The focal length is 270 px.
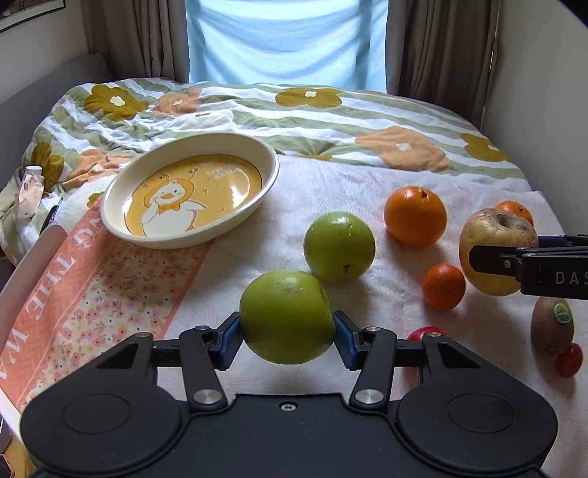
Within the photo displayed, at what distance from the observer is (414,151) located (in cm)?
69.9

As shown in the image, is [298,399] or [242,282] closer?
[298,399]

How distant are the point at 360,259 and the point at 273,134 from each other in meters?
0.70

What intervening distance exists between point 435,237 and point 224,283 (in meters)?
0.19

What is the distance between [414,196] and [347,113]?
0.79m

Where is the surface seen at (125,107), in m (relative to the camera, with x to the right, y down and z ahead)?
(-0.707, -0.645, 0.911)

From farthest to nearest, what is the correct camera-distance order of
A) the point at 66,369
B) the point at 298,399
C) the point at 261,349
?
the point at 66,369 → the point at 261,349 → the point at 298,399

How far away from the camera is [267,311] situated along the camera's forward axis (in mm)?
122

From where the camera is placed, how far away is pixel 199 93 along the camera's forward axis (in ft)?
3.30

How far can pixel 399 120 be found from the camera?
33.07 inches

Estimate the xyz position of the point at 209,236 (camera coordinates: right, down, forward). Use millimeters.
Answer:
(-66, -16, 222)

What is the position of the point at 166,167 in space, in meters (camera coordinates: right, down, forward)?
(-0.161, -0.117, 0.323)

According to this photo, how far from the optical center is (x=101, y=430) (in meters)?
0.04

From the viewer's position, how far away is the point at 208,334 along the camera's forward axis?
0.342 ft

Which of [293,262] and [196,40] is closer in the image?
[293,262]

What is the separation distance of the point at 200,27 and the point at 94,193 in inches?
47.87

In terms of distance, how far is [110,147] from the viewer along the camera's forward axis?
0.80 metres

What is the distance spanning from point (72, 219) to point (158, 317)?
1.908ft

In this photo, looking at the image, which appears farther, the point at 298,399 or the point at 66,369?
the point at 66,369

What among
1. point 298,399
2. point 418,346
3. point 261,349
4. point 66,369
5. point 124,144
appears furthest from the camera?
point 124,144

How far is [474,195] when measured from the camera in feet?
0.96

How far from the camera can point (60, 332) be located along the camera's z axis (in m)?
0.18

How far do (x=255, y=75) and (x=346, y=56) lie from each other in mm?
520
